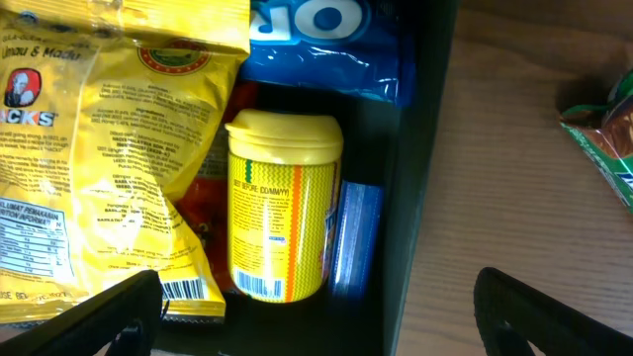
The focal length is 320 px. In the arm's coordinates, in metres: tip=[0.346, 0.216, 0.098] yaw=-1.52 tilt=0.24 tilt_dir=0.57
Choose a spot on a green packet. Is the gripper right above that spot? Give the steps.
Green packet: pixel (603, 129)
Spot straight below the gripper: (328, 223)
Gap right in the image ≈ 0.132 m
Gap up in the image ≈ 0.043 m
Image right, in the arm's axes = (cos(yaw), sin(yaw)) = (cos(-1.52), sin(-1.52)) = (0.051, -0.999)
Image up, in the arm's axes = (-sin(yaw), cos(yaw)) = (0.999, 0.051)
Move = gap right × image right + gap up × image up = 0.132 × (0.051, -0.999) + 0.043 × (0.999, 0.051) = (0.050, -0.130) m
Goal = tip + move = (0.346, 0.216) + (0.050, -0.130) = (0.396, 0.086) m
Length of the move = √(0.050² + (-0.130)²) = 0.139 m
Lined up (within 0.02 m)? 0.139 ≥ 0.02, so no
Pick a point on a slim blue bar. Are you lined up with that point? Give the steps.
Slim blue bar: pixel (356, 237)
Spot straight below the gripper: (328, 223)
Gap right in the image ≈ 0.014 m
Gap up in the image ≈ -0.010 m
Image right, in the arm's axes = (cos(yaw), sin(yaw)) = (cos(-1.52), sin(-1.52)) = (0.051, -0.999)
Image up, in the arm's axes = (-sin(yaw), cos(yaw)) = (0.999, 0.051)
Move = gap right × image right + gap up × image up = 0.014 × (0.051, -0.999) + (-0.010) × (0.999, 0.051) = (-0.009, -0.014) m
Goal = tip + move = (0.346, 0.216) + (-0.009, -0.014) = (0.337, 0.202) m
Length of the move = √((-0.009)² + (-0.014)²) = 0.017 m
Lined up (within 0.02 m)? 0.017 < 0.02, so yes
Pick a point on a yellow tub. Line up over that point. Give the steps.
Yellow tub: pixel (282, 203)
Spot straight below the gripper: (328, 223)
Gap right in the image ≈ -0.019 m
Gap up in the image ≈ 0.012 m
Image right, in the arm's axes = (cos(yaw), sin(yaw)) = (cos(-1.52), sin(-1.52)) = (0.051, -0.999)
Image up, in the arm's axes = (-sin(yaw), cos(yaw)) = (0.999, 0.051)
Move = gap right × image right + gap up × image up = -0.019 × (0.051, -0.999) + 0.012 × (0.999, 0.051) = (0.011, 0.020) m
Goal = tip + move = (0.346, 0.216) + (0.011, 0.020) = (0.357, 0.236) m
Length of the move = √(0.011² + 0.020²) = 0.023 m
Lined up before the move (within 0.02 m)? 0.023 ≥ 0.02, so no
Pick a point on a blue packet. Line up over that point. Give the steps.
Blue packet: pixel (326, 40)
Spot straight below the gripper: (328, 223)
Gap right in the image ≈ -0.002 m
Gap up in the image ≈ 0.082 m
Image right, in the arm's axes = (cos(yaw), sin(yaw)) = (cos(-1.52), sin(-1.52)) = (0.051, -0.999)
Image up, in the arm's axes = (-sin(yaw), cos(yaw)) = (0.999, 0.051)
Move = gap right × image right + gap up × image up = -0.002 × (0.051, -0.999) + 0.082 × (0.999, 0.051) = (0.082, 0.006) m
Goal = tip + move = (0.346, 0.216) + (0.082, 0.006) = (0.428, 0.222) m
Length of the move = √(0.082² + 0.006²) = 0.082 m
Lined up before the move (within 0.02 m)? 0.082 ≥ 0.02, so no
